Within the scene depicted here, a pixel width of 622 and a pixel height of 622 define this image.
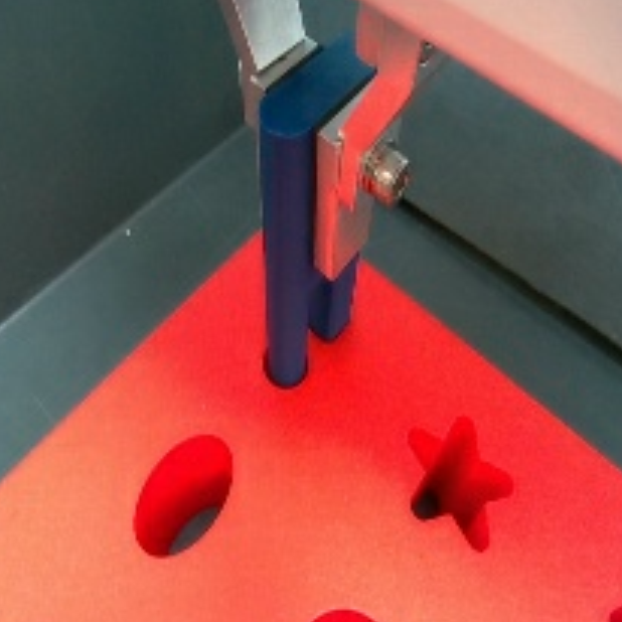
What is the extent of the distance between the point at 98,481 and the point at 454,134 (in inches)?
9.52

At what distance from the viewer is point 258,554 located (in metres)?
0.149

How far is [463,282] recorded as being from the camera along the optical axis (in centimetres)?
28.2

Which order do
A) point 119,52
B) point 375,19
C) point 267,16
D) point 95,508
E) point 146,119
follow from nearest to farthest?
point 375,19
point 267,16
point 95,508
point 119,52
point 146,119

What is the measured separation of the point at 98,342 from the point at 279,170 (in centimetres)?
16.5

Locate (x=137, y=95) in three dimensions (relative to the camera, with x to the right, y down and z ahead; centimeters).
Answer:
(-10.2, -9.5, 27.1)

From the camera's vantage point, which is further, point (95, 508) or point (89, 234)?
point (89, 234)

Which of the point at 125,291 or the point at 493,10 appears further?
the point at 125,291

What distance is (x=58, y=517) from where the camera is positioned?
14.9 cm

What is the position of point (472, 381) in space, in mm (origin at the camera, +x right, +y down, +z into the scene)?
(63, 21, 188)

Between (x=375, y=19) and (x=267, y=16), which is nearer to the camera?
(x=375, y=19)

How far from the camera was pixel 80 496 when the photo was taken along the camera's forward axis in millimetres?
153

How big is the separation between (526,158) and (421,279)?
0.077 m

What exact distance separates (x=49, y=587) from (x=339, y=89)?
0.457 feet

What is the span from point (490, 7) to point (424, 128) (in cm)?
24.0

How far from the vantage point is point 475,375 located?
0.622ft

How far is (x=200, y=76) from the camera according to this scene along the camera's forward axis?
30.2 centimetres

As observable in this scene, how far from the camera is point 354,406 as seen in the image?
179 millimetres

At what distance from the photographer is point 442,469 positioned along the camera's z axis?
19.4cm

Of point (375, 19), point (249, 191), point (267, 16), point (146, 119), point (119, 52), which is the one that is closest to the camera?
point (375, 19)

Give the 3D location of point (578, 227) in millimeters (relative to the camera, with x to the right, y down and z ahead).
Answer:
(145, -34, 262)

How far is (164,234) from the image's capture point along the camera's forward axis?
0.934 feet

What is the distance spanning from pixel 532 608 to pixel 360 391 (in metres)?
0.076
